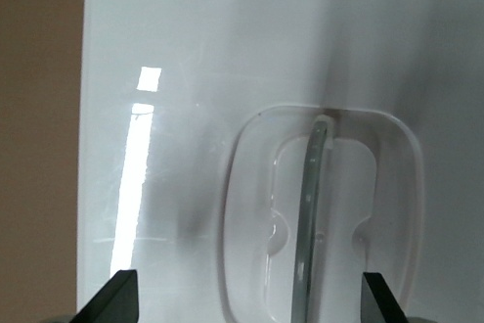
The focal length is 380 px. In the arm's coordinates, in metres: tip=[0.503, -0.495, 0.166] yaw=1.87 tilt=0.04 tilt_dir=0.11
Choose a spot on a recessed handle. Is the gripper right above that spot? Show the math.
Recessed handle: at (310, 231)
Where the gripper would land: (256, 244)
Gap right in the image ≈ 0.029 m
Gap up in the image ≈ 0.008 m
Image right, in the arm's axes = (cos(yaw), sin(yaw)) = (cos(1.87), sin(1.87)) = (-0.295, 0.956)
Image up, in the arm's axes = (-sin(yaw), cos(yaw)) = (-0.956, -0.295)
Move = gap right * image right + gap up * image up = 0.029 * (-0.295, 0.956) + 0.008 * (-0.956, -0.295) = (-0.016, 0.025) m
Goal = tip + move = (0.503, -0.495) + (-0.016, 0.025) = (0.487, -0.470) m
Distance to move = sqrt((-0.016)^2 + 0.025^2) = 0.030 m
Lined up (within 0.02 m)? 0.030 >= 0.02, so no
